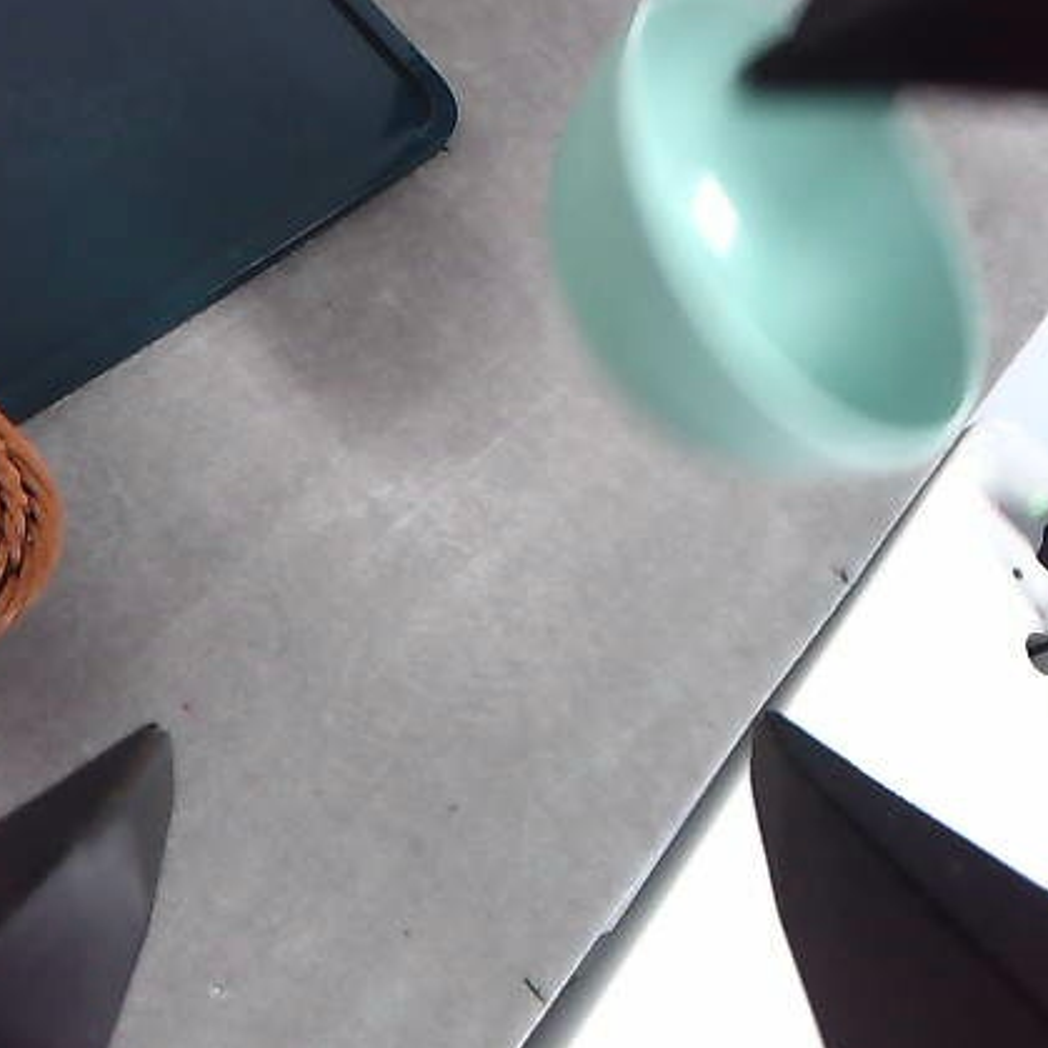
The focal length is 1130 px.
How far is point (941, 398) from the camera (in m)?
0.304
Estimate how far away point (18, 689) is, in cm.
33.3
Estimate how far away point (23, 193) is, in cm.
39.2
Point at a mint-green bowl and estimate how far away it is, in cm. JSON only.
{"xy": [766, 278], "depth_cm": 35.1}
